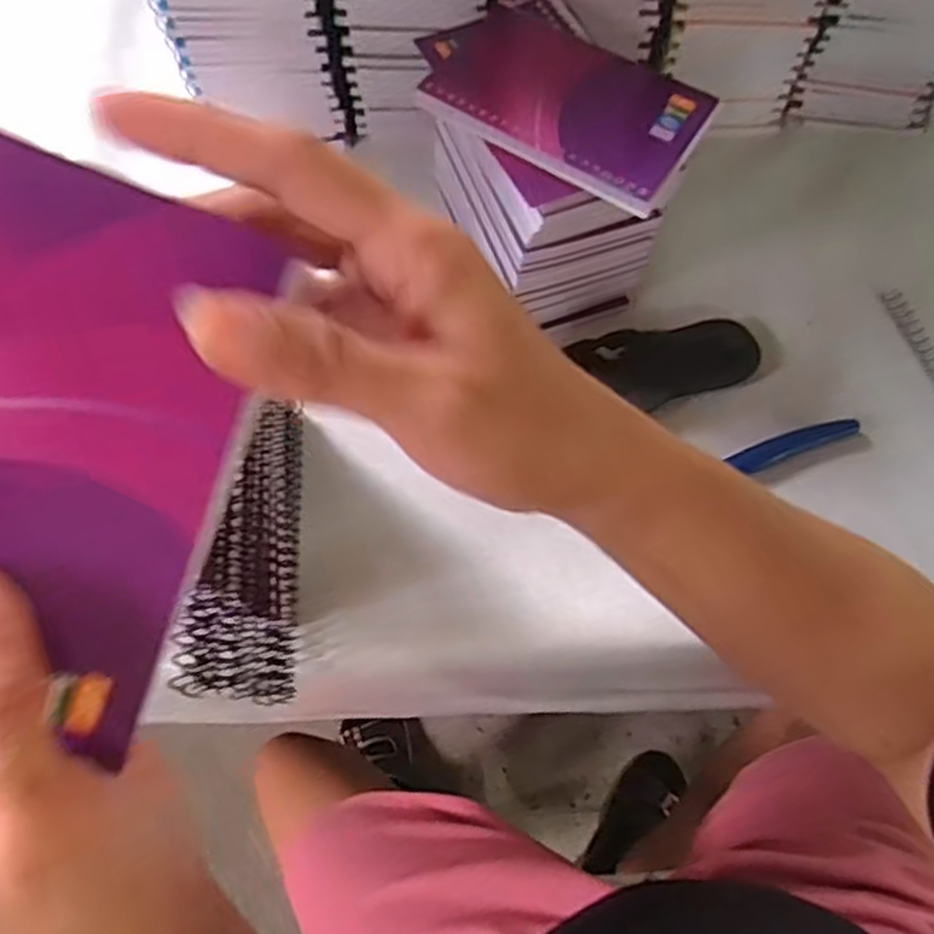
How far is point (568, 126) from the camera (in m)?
0.413
